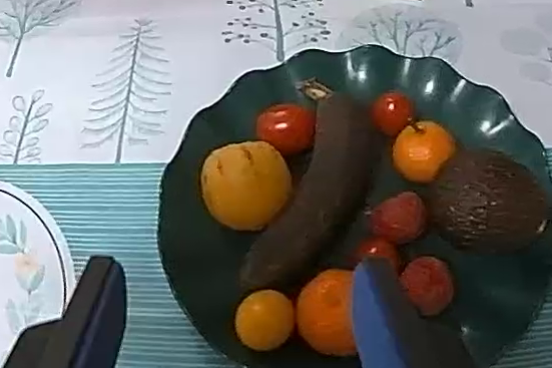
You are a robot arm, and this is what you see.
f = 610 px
Input: With respect to the dark green scalloped plate seen at (499, 297), is the yellow fruit seen at (243, 179) on the right or the left as seen in the photo?
(a) left
(b) right
Output: (a)
Input: Going by the image alone, is the yellow fruit seen at (243, 179) on the right or the left of the dark avocado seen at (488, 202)?
(a) left
(b) right
Output: (a)
Input: Is the measured width of the yellow fruit seen at (243, 179) below 1 inch?
(a) No
(b) Yes
Output: (a)
Input: From what you can see on screen, is the dark green scalloped plate seen at (499, 297) up or down from the yellow fruit seen at (243, 179)?
(a) up
(b) down
Output: (b)
